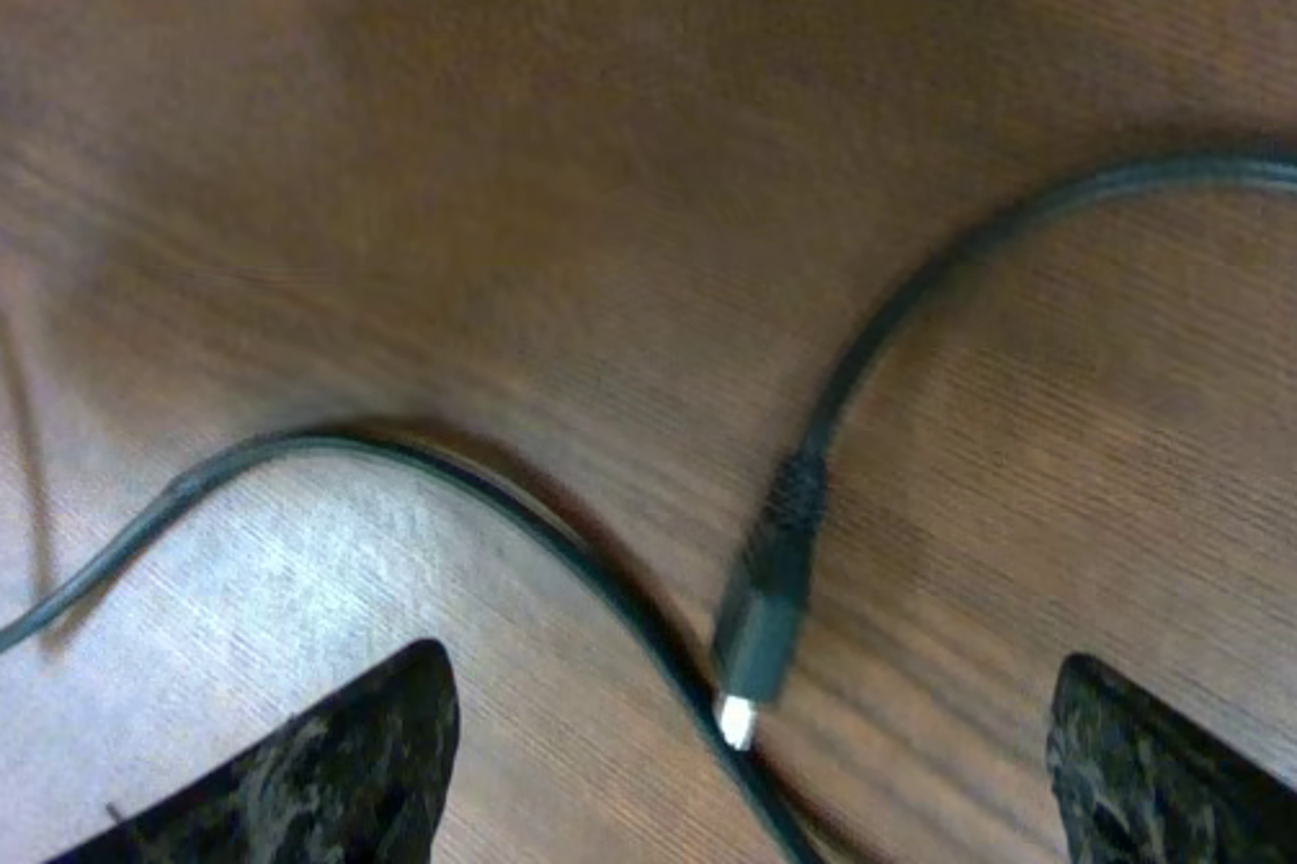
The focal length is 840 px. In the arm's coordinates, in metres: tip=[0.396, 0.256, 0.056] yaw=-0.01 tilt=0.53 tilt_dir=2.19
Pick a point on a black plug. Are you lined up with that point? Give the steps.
Black plug: at (761, 607)
Going straight down, the gripper lands at: (873, 581)
Error right in the image: about -0.017 m
Error up in the image: about -0.002 m
Image right, in the arm's axes = (cos(yaw), sin(yaw)) = (cos(-0.01), sin(-0.01)) = (1.000, -0.010)
Image up, in the arm's axes = (-sin(yaw), cos(yaw)) = (0.010, 1.000)
Move = error right * image right + error up * image up = -0.017 * (1.000, -0.010) + (-0.002) * (0.010, 1.000) = (-0.017, -0.002) m
Target = tip + move = (0.396, 0.256) + (-0.017, -0.002) = (0.379, 0.254) m
Distance to move = sqrt((-0.017)^2 + (-0.002)^2) = 0.017 m
Lined up (within 0.02 m)? 0.017 < 0.02, so yes
